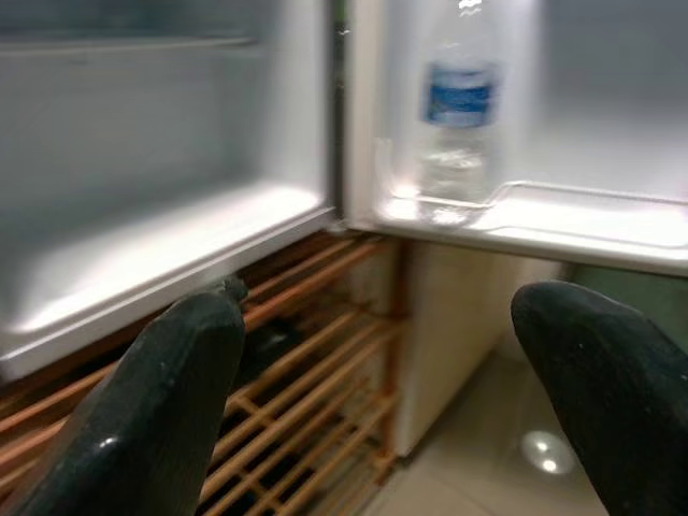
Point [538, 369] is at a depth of 3.5 inches.
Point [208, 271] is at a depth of 16.5 inches.
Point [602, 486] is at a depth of 2.8 inches.
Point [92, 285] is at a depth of 14.9 inches.
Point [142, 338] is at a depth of 2.9 inches.
